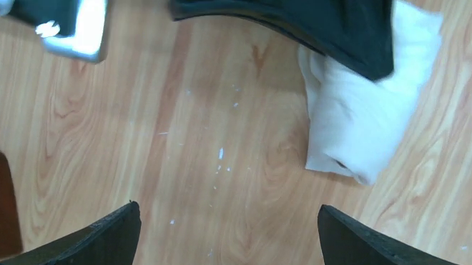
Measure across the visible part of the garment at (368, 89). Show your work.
Real size ≈ 8.0 cm
Opposite edges: (299, 66), (416, 105)
Size in pixels = √((416 - 299)² + (105 - 66)²) = 123 px
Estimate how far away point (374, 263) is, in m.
0.092
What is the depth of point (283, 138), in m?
0.223
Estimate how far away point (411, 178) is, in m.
0.201
